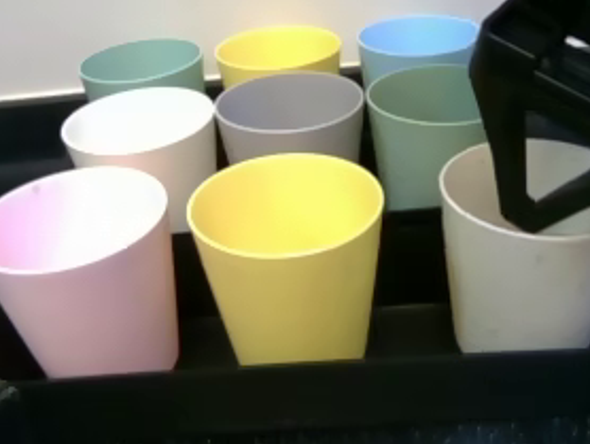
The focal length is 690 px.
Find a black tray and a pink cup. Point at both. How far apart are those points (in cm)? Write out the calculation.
Black tray: at (419, 383), depth ≈ 27.0 cm
Pink cup: at (68, 241), depth ≈ 29.1 cm
Difference in the image plane ≈ 15.5 cm
Depth difference = 29.1 - 27.0 = 2.1 cm
Distance = √(difference in the image plane² + depth difference²) = √(15.5² + 2.1²) = 15.6 cm
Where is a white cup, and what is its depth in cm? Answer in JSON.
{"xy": [531, 279], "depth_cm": 24.3}
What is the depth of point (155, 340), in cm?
28.2
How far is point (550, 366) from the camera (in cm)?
26.2
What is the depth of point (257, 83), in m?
0.36
